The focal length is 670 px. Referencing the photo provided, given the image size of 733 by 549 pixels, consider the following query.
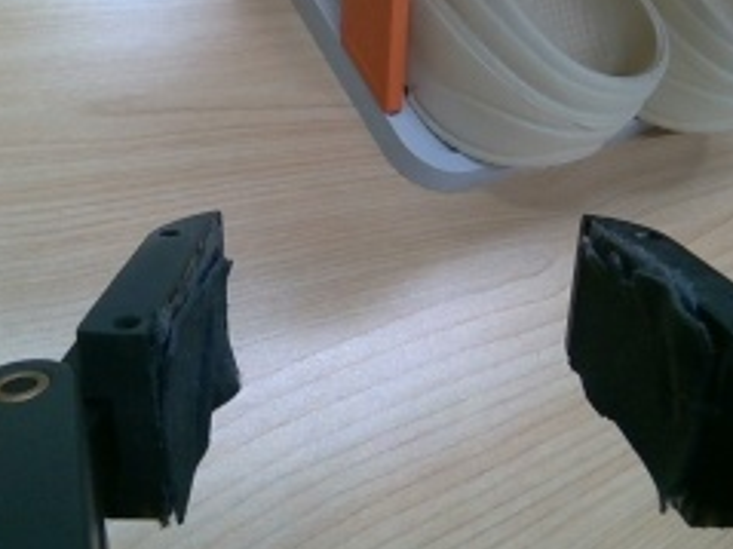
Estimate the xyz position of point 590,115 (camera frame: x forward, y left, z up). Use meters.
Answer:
(0.226, -0.075, 0.054)

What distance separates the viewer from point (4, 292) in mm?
176

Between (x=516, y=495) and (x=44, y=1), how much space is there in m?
0.23

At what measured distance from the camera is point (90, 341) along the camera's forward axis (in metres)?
0.07

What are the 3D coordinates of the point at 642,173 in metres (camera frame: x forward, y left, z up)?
(0.306, -0.125, 0.046)

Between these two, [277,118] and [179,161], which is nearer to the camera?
[179,161]

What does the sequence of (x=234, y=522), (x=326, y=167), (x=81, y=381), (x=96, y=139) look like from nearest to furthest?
(x=81, y=381), (x=234, y=522), (x=96, y=139), (x=326, y=167)

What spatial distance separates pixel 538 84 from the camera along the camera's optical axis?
21.9 centimetres

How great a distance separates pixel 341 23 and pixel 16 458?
22.3 cm

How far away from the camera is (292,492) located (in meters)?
0.18

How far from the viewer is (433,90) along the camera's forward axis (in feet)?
0.79

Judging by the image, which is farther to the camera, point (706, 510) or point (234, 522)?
point (234, 522)

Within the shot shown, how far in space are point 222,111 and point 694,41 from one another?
0.19 meters

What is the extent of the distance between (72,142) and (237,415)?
101 millimetres

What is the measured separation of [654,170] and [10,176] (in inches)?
10.49

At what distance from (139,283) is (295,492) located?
11.7 cm

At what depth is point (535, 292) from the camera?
24.8cm

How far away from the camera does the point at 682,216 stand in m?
0.30

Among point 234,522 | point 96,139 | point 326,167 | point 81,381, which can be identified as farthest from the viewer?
point 326,167

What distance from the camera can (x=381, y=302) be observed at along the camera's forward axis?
0.22m

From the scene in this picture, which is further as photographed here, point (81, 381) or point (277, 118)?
point (277, 118)

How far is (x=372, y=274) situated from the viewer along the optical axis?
22.4cm

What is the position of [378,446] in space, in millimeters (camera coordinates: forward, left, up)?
(197, -3, -50)
